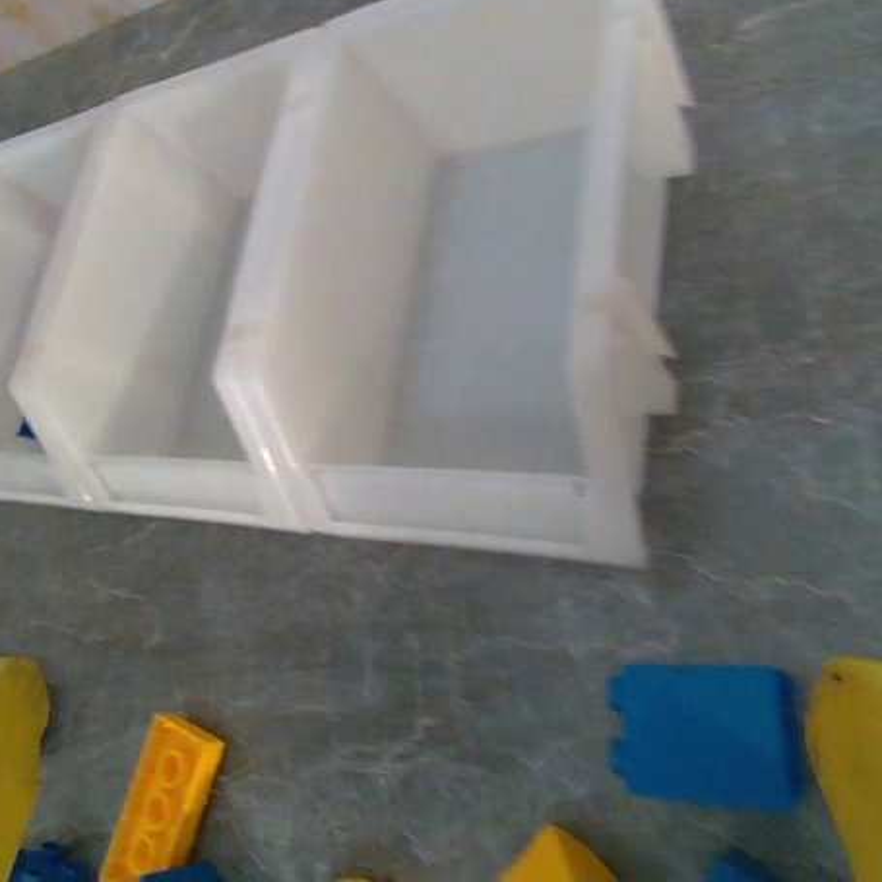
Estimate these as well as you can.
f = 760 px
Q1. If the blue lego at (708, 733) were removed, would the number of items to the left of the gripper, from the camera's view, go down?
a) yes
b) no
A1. b

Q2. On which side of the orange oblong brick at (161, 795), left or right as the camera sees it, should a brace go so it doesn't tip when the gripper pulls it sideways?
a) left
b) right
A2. b

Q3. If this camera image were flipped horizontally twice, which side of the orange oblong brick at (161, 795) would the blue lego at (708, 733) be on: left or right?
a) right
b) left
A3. a

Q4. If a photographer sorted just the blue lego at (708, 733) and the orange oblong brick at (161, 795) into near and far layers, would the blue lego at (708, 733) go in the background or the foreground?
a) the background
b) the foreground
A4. b

